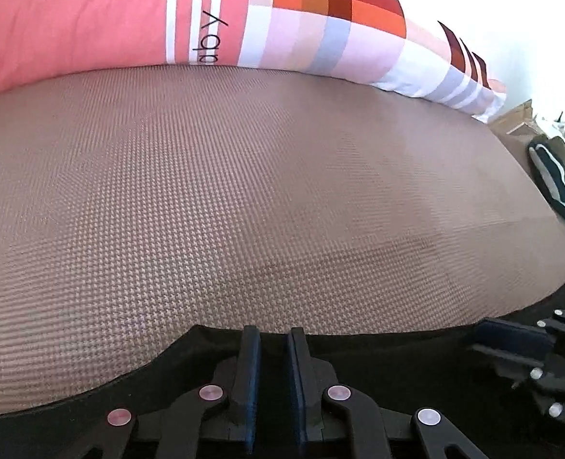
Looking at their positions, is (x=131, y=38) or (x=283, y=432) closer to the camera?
(x=283, y=432)

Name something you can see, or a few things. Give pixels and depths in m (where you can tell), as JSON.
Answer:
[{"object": "black pants", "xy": [2, 442]}, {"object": "brown textured bed", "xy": [219, 201], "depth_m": 0.175}]

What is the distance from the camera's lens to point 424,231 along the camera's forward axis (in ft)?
0.708

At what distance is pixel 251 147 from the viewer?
214 millimetres

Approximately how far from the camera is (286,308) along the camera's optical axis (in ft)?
0.478

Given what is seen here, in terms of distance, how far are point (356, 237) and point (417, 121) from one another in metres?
0.261

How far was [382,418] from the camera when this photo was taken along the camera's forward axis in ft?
0.207

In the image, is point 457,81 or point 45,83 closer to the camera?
point 45,83

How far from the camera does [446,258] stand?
20.7 centimetres

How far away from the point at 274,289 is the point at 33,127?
0.236 m

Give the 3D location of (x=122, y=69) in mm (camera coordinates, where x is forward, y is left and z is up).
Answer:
(247, 164, 173)

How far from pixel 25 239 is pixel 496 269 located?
361mm

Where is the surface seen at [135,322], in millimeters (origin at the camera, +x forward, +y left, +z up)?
(119, 67, -42)

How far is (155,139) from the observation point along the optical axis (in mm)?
194

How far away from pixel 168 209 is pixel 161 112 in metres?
0.107

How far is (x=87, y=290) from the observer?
0.120m

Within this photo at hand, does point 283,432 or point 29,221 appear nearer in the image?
point 283,432

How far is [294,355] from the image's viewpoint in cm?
9.7
